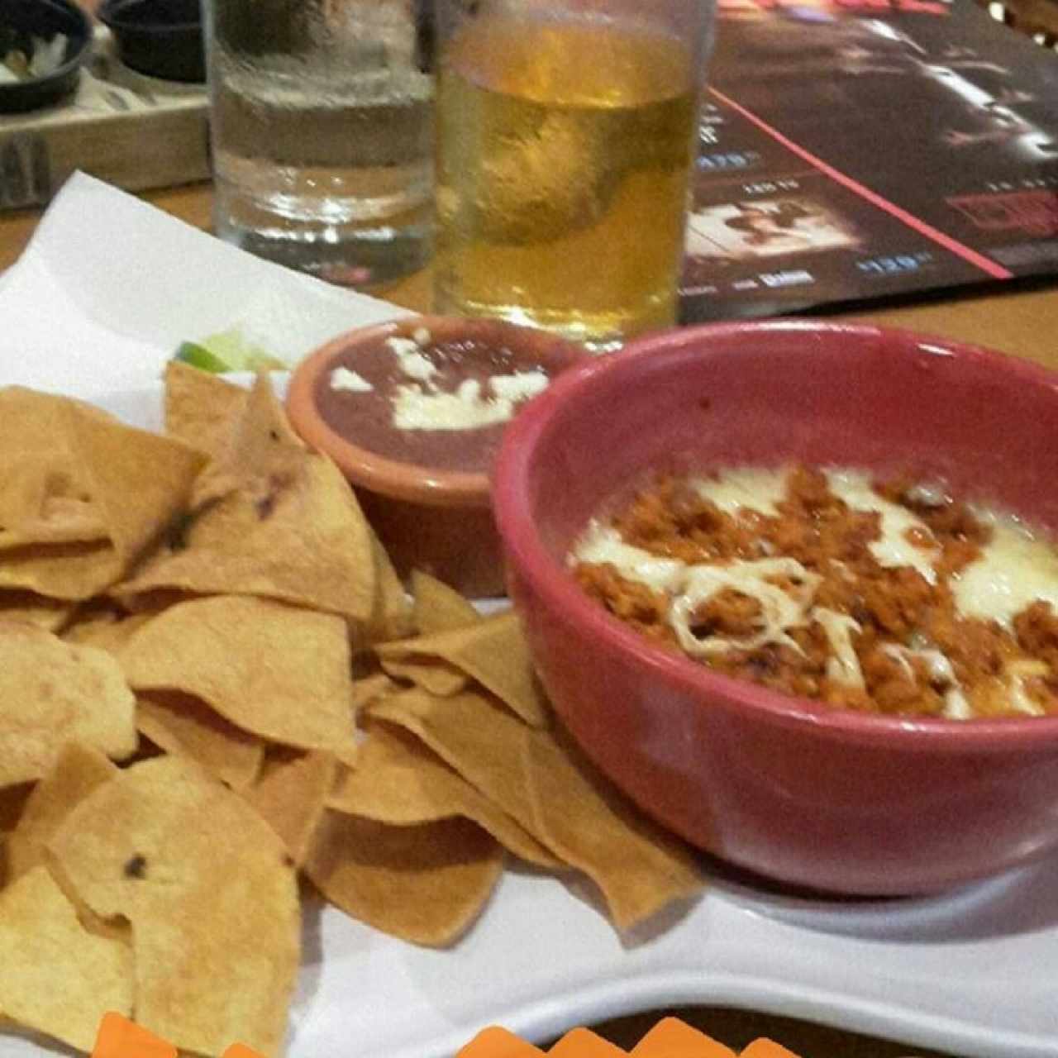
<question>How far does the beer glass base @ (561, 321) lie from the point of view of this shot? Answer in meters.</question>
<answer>Roughly 0.677 m from the viewpoint.</answer>
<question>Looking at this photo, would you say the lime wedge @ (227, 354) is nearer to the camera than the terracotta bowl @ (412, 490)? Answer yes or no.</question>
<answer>no</answer>
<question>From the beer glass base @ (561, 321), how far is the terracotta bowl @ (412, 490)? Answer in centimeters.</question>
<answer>The distance is about 13.5 cm.</answer>
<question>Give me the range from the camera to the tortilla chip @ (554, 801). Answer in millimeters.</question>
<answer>498 mm from the camera.</answer>
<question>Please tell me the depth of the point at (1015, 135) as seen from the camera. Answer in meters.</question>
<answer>Its depth is about 0.862 m.</answer>
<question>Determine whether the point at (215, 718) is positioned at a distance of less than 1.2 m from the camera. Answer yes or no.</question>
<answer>yes</answer>
